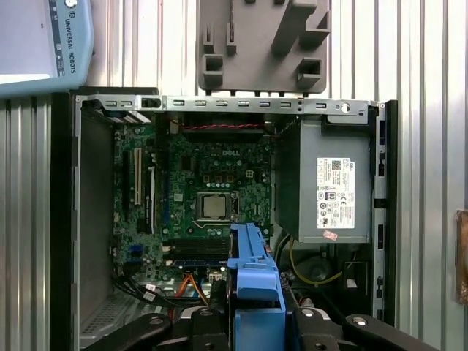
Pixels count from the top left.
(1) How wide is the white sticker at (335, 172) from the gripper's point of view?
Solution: about 0.041 metres
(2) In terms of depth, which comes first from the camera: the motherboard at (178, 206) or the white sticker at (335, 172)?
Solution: the white sticker
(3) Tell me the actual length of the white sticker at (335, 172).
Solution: about 0.076 metres
